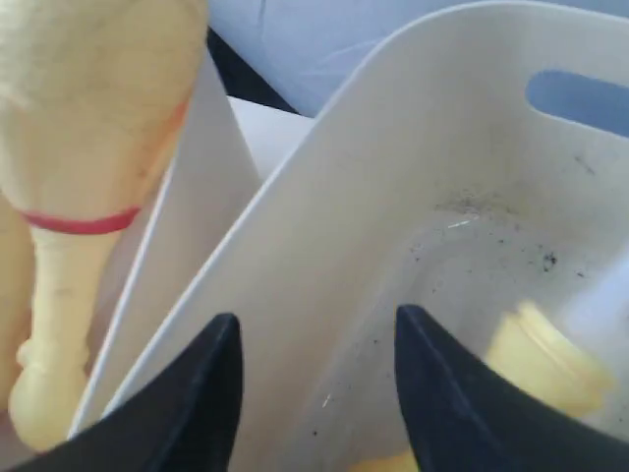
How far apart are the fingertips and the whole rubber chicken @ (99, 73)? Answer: Approx. 4.7 in
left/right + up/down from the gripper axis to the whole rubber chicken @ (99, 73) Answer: Left: 2.9 in; up: 2.4 in
